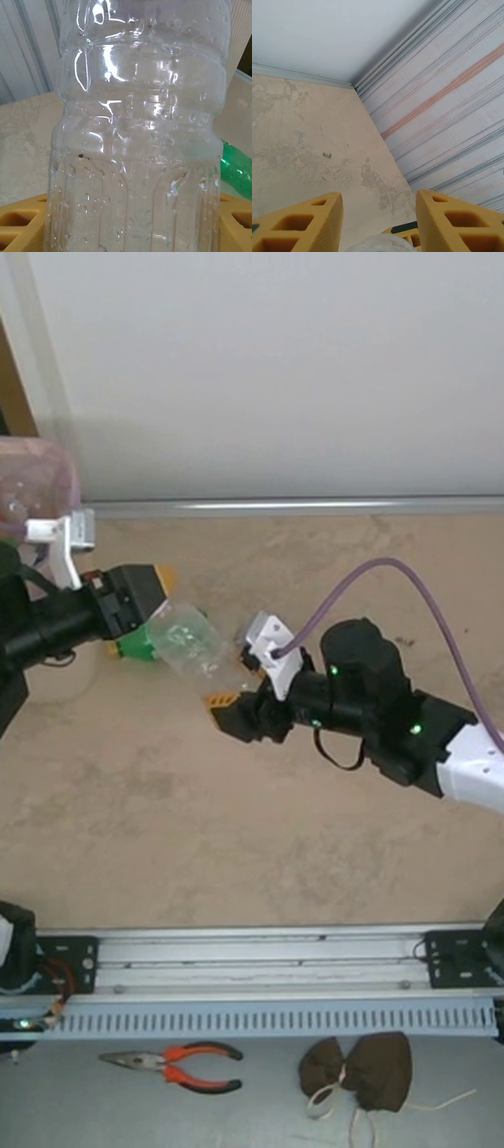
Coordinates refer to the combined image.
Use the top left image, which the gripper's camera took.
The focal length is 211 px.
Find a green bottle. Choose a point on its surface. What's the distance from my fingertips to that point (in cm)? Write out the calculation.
Where the fingertips would meet: at (133, 198), depth ≈ 9.4 cm
Green bottle: at (243, 172), depth ≈ 33.2 cm
Ahead = object depth - fingertip depth = 33.2 - 9.4 = 23.8 cm
Right of the fingertips ≈ 17.7 cm
Down from the fingertips ≈ 4.5 cm
Straight-line distance = √(ahead² + right² + down²) = √(23.8² + 17.7² + 4.5²) = 30.0 cm
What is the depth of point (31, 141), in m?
0.46
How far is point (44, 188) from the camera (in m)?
0.38
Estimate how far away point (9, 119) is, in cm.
51.9
